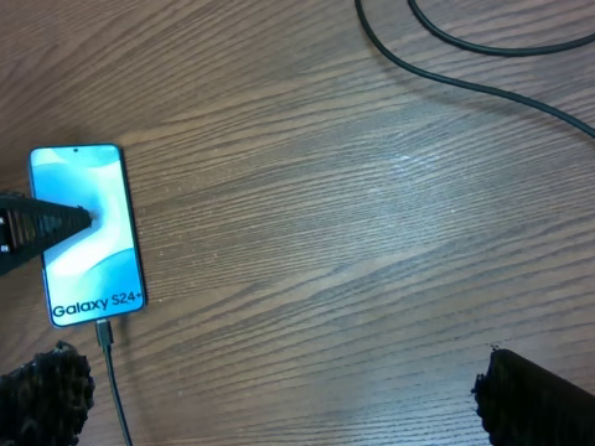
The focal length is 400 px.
<question>Give the straight-line distance between the phone at column 93, row 280 and the tool tip. Use centimetres. No need to be exact. Just the number.</question>
<answer>31</answer>
